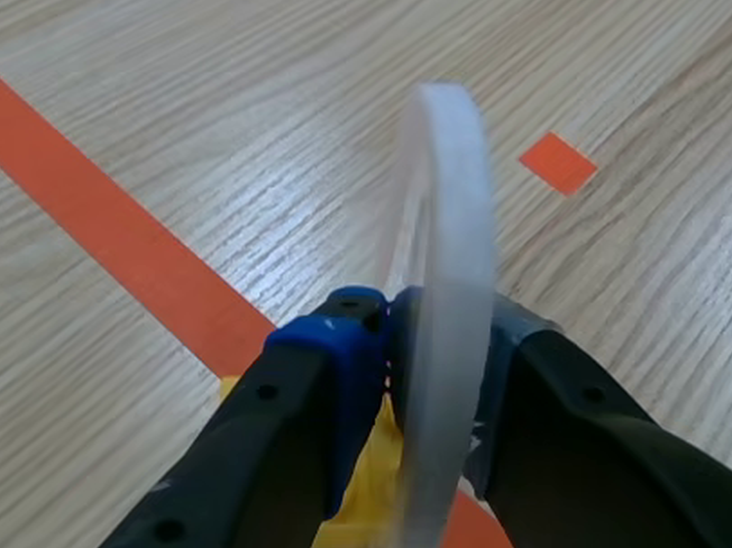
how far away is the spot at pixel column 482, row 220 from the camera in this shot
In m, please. About 0.107 m from the camera.
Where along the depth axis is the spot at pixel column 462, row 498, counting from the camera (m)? Maybe 0.167 m.
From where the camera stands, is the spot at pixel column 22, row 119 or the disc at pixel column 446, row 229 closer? The disc at pixel column 446, row 229 sits closer.
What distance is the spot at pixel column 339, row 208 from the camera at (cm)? 20.8 cm, roughly.
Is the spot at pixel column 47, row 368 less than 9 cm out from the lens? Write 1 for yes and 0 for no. 0
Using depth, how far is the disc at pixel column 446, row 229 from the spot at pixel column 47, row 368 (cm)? Straight line: 11.4 cm.
